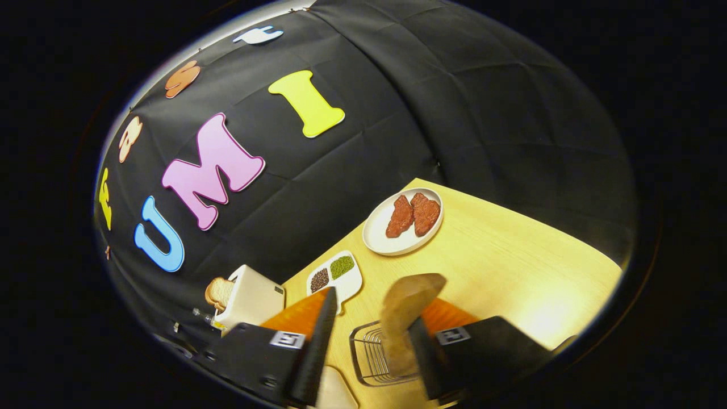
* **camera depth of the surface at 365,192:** 667 mm
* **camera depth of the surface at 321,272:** 435 mm
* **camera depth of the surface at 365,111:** 603 mm
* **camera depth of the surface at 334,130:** 581 mm
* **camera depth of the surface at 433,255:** 305 mm
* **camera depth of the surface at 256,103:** 446 mm
